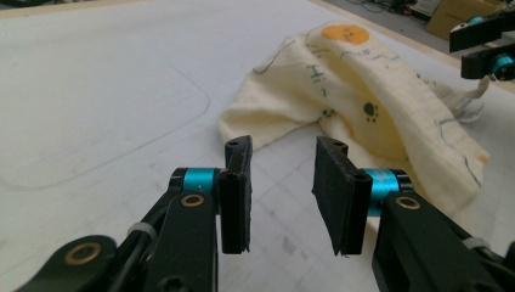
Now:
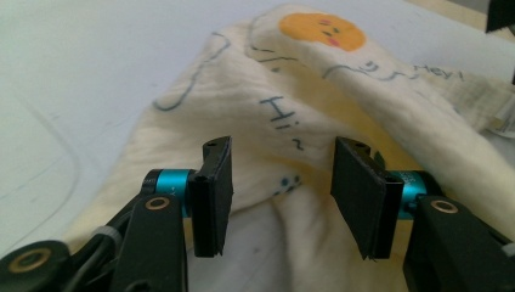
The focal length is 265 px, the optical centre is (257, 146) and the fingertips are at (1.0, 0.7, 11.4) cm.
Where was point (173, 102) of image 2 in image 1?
[263, 69]
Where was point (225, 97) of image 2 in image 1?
[289, 66]
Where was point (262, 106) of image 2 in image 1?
[307, 70]
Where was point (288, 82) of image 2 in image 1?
[325, 62]
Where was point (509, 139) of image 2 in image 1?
[464, 123]
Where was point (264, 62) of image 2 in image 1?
[312, 52]
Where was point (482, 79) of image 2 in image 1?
[448, 87]
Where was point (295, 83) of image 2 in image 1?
[329, 62]
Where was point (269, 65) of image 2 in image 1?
[315, 54]
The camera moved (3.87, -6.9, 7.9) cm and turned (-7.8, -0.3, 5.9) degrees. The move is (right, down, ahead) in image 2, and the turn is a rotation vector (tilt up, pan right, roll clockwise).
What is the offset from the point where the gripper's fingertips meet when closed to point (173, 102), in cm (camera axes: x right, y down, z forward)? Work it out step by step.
Same point in image 1: (263, 69)
Lens distortion: small
Without the rotation = (263, 69) rotated by (7.8, 0.3, -5.9) degrees = (254, 28)
Shift in x = 254 − 173 = 81 px
Pixels from centre = 254 − 257 = -3 px
Depth = (focal length × move right − pixels from centre × move ahead) / shift = (265 × 3.87 − (-3) × 7.9) / 81 = (1025.55 − (-23.7)) / 81 = 1049.25 / 81 = 13.0 cm
Right of the camera = (x − centre x) × depth / focal length = (173 − 257) × 13.0 / 265 = -4.1 cm
Down from the camera = (y − centre y) × depth / focal length = (102 − 146) × 13.0 / 265 = -2.2 cm
From the fingertips = (right, down, depth) − fingertips = (-4.1, -2.2, 13.0) − (1.0, 0.7, 11.4) = (-5.1, -2.9, 1.6) cm
Between the fingers? no
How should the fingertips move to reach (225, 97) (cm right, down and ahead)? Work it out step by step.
Same point in image 1: (289, 66)
Lens distortion: small
Without the rotation = (289, 66) rotated by (7.8, 0.3, -5.9) degrees = (281, 22)
Shift in y = 22 − 97 = -75 px
Pixels from centre = 22 − 146 = -124 px
Depth = (focal length × move down − pixels from centre × move ahead) / shift = (265 × (-6.9) − (-124) × 7.9) / (-75) = (-1828.5 − (-979.6)) / (-75) = -848.9 / (-75) = 11.3 cm
Right of the camera = (x − centre x) × depth / focal length = (225 − 257) × 11.3 / 265 = -1.4 cm
Down from the camera = (y − centre y) × depth / focal length = (97 − 146) × 11.3 / 265 = -2.1 cm
From the fingertips = (right, down, depth) − fingertips = (-1.4, -2.1, 11.3) − (1.0, 0.7, 11.4) = (-2.4, -2.8, -0.1) cm
Between the fingers? no
